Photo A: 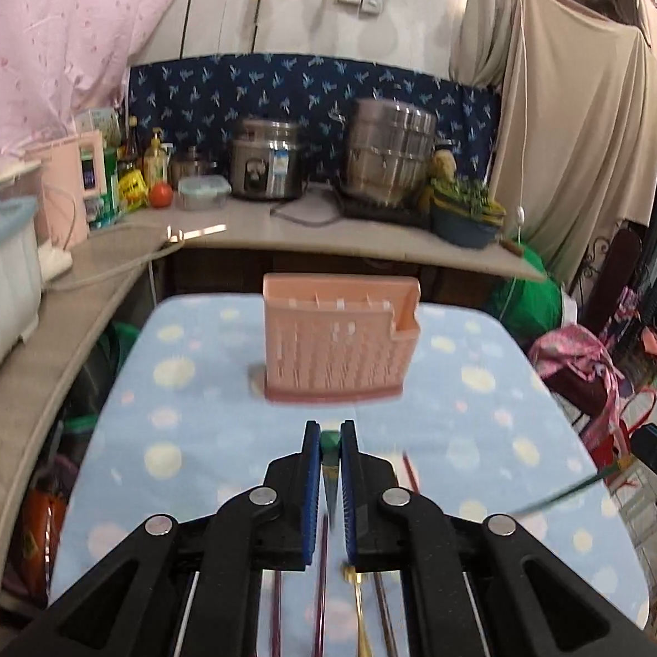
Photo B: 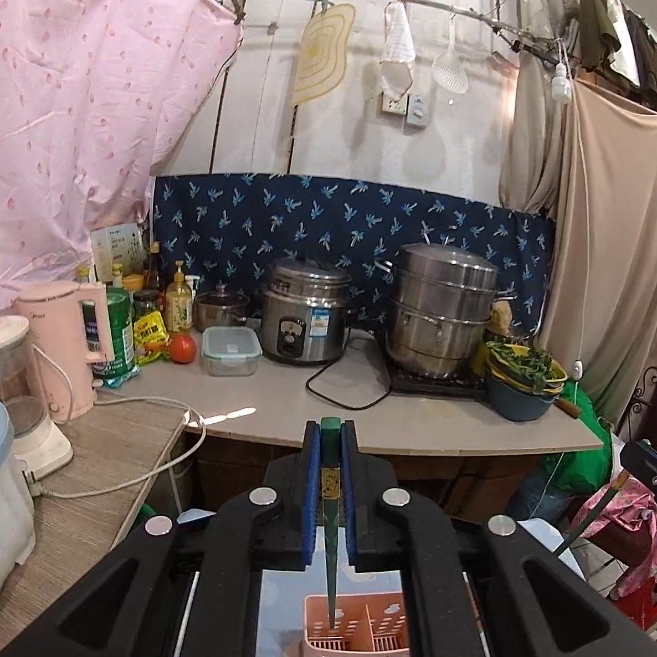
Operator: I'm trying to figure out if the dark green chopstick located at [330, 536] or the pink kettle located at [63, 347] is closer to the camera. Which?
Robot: the dark green chopstick
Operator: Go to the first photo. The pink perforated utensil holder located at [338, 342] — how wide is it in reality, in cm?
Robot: 18.0 cm
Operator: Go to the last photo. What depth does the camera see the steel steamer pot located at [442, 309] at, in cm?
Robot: 78.2 cm
